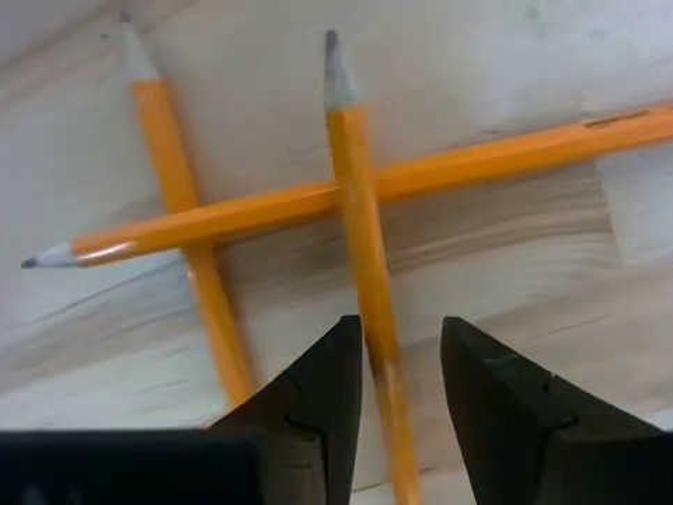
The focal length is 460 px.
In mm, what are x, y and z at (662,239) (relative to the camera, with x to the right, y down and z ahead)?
(75, -3, 100)

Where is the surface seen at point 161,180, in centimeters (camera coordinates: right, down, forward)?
(-3.9, -1.6, 10.5)

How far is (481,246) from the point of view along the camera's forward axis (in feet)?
0.35

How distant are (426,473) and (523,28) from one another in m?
0.12

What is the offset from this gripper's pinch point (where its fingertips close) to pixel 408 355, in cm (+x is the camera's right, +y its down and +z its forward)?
(0.3, 0.7, 0.9)

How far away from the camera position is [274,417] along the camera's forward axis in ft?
0.20

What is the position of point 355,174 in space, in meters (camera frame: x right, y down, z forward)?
(0.004, -0.016, 0.094)

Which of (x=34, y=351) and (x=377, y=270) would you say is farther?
(x=34, y=351)

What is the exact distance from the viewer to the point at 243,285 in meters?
0.12

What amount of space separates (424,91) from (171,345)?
0.09 m

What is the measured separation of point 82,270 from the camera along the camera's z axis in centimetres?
11.8

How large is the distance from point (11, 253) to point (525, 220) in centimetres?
12.7

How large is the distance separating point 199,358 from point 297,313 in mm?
31

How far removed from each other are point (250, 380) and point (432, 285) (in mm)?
55

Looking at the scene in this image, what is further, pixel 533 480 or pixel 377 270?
pixel 377 270

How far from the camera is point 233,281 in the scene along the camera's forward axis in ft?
0.38

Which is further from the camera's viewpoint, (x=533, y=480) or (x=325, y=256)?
(x=325, y=256)

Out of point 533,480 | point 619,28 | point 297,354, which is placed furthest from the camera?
point 297,354

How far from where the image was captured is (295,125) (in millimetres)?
101

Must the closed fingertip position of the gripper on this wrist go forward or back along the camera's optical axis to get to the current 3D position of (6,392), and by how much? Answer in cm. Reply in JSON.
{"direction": "forward", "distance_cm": 2.6}

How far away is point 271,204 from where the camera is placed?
0.10 m

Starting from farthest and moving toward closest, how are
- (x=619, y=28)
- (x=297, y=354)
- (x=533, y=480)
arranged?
(x=297, y=354) > (x=619, y=28) > (x=533, y=480)

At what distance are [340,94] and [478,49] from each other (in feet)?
0.10

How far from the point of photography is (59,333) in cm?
12.6

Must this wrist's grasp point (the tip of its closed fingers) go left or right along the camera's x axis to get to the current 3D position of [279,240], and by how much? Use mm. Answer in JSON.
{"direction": "left", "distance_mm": 30}

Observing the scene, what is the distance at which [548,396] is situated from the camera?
0.07 m

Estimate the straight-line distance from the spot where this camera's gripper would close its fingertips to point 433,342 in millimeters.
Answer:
12
